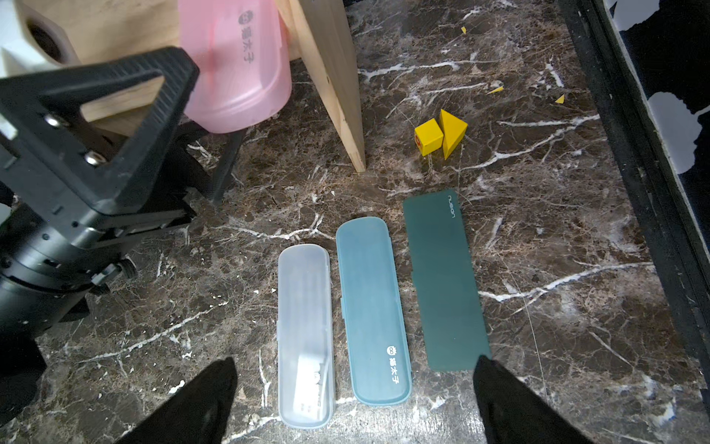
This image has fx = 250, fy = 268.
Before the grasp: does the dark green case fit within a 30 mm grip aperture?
Nope

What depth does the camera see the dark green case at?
Around 302 mm

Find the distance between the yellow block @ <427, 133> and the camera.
Around 335 mm

